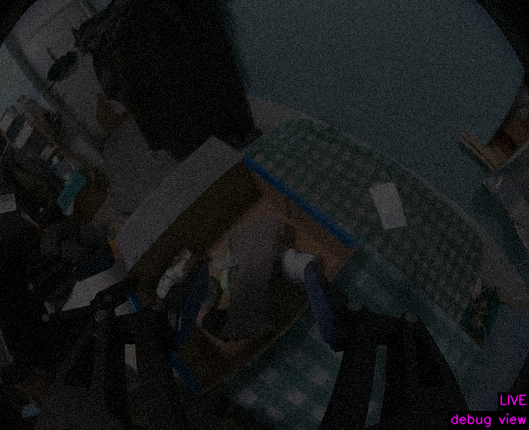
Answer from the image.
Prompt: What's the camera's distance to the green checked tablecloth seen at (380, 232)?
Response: 24.6 inches

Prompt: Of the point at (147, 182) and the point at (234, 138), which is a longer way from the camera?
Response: The point at (147, 182)

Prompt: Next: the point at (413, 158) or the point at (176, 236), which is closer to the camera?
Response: The point at (176, 236)

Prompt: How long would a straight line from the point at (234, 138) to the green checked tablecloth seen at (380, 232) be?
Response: 35.3 inches

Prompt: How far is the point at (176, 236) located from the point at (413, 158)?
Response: 32.6 inches

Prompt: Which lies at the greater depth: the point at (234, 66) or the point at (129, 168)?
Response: The point at (129, 168)

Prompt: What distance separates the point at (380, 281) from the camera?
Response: 11.8 inches

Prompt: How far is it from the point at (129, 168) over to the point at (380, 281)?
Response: 78.0 inches

